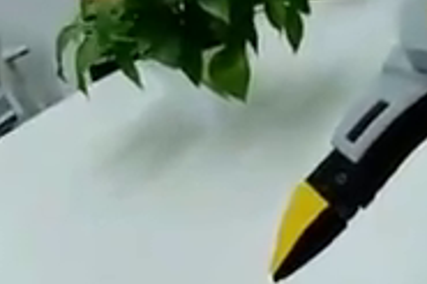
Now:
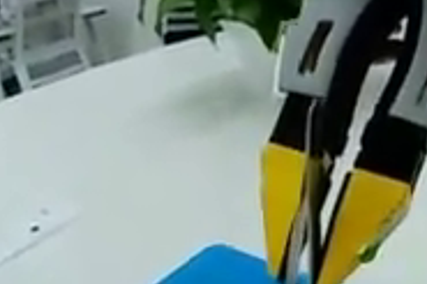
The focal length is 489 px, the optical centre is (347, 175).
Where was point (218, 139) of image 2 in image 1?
[162, 188]
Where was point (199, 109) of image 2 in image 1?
[138, 156]
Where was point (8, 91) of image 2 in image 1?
out of view
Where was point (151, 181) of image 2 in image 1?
[106, 251]
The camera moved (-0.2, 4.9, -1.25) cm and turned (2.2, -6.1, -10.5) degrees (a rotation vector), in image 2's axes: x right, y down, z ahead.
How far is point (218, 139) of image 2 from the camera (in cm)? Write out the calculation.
Match in image 1: (162, 188)
Lens distortion: too large to triangulate
Depth by eye ≈ 61.1 cm
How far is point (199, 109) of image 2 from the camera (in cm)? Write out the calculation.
Match in image 1: (138, 156)
Lens distortion: too large to triangulate
Depth by eye ≈ 72.3 cm
